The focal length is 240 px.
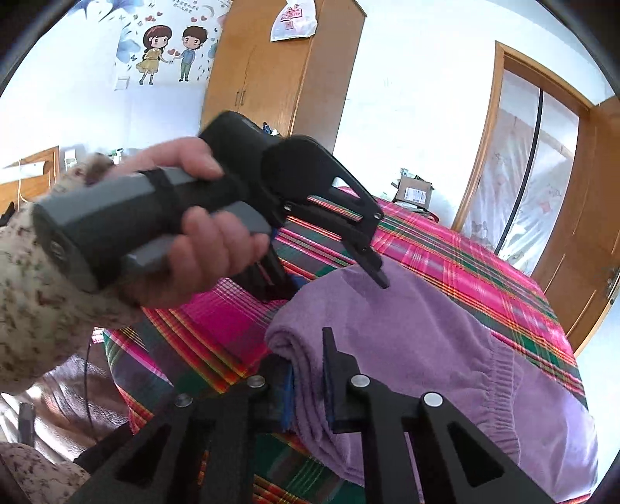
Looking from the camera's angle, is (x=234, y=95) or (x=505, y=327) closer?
(x=505, y=327)

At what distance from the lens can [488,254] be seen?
0.57m

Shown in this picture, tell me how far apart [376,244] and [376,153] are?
4.252ft

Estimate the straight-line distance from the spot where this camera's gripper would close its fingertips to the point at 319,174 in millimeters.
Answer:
97

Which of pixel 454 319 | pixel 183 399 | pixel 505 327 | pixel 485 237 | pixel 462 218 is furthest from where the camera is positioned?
pixel 485 237

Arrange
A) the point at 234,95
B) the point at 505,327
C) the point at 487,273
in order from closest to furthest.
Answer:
the point at 505,327 → the point at 487,273 → the point at 234,95

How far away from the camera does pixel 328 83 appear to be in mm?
1088

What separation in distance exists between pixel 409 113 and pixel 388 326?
1569 millimetres

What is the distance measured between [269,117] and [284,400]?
136.3 cm

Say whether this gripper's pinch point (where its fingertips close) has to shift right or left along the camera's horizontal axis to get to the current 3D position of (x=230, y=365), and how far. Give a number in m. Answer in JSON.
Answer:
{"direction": "left", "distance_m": 0.060}

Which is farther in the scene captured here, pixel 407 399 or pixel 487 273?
pixel 487 273

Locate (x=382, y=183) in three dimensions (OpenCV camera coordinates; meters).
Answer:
(0.507, -0.602, 1.480)

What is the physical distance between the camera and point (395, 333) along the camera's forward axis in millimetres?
183

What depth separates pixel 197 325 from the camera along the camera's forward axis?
0.626 feet

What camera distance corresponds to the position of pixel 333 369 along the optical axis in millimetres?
87

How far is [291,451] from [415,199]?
56.78 inches

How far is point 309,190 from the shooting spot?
0.14 meters

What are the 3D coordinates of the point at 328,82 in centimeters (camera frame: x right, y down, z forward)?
(12.2, -112.2, 108.0)

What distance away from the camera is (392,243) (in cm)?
43.2

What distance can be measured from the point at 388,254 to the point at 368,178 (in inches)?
51.91

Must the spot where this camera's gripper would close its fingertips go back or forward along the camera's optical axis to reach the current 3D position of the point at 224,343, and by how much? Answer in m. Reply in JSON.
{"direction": "forward", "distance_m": 0.052}

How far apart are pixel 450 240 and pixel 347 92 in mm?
1385

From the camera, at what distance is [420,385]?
0.15m

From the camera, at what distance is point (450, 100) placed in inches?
39.01

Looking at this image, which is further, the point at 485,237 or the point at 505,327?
the point at 485,237

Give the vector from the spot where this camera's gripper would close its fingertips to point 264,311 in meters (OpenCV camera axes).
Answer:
(-0.043, 0.001, 0.094)

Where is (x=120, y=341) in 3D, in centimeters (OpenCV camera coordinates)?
(-16.3, 6.0, 15.2)
